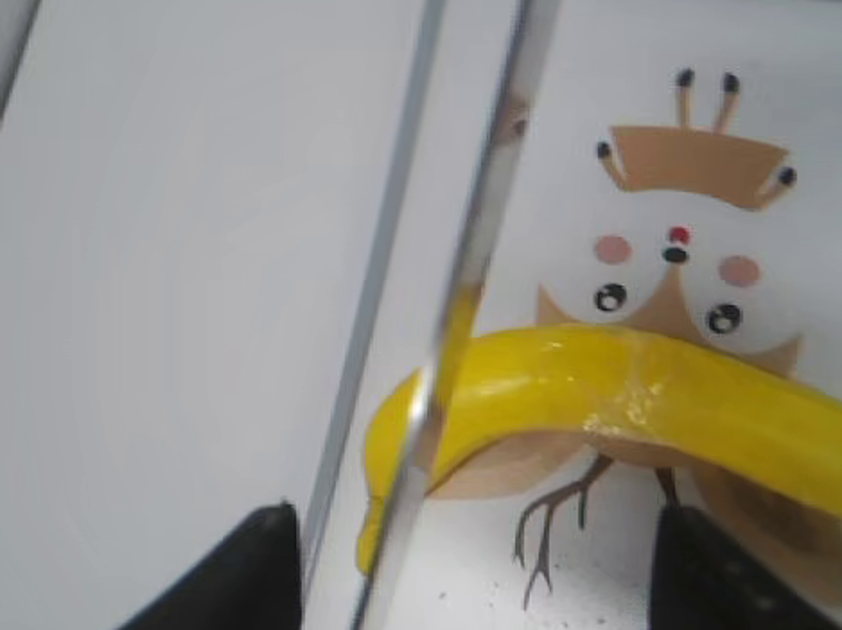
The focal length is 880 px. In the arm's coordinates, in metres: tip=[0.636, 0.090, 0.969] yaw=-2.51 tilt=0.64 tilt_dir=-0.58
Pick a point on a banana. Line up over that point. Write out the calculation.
Banana: at (609, 383)
Where the gripper would land: (603, 564)
Gap right in the picture ≈ 0.007 m
Gap up in the picture ≈ 0.055 m
Picture right, in the arm's axes = (cos(yaw), sin(yaw)) = (cos(-2.51), sin(-2.51)) = (-0.807, -0.590)
Picture up, in the arm's axes = (-sin(yaw), cos(yaw)) = (0.590, -0.807)
Move = gap right × picture right + gap up × picture up = 0.007 × (-0.807, -0.590) + 0.055 × (0.590, -0.807) = (0.027, -0.049) m
New position = tip + move = (0.636, 0.090) + (0.027, -0.049) = (0.663, 0.041) m
Length of the move = √(0.027² + (-0.049)²) = 0.056 m
Lined up before the move (within 0.02 m)? 0.056 ≥ 0.02, so no
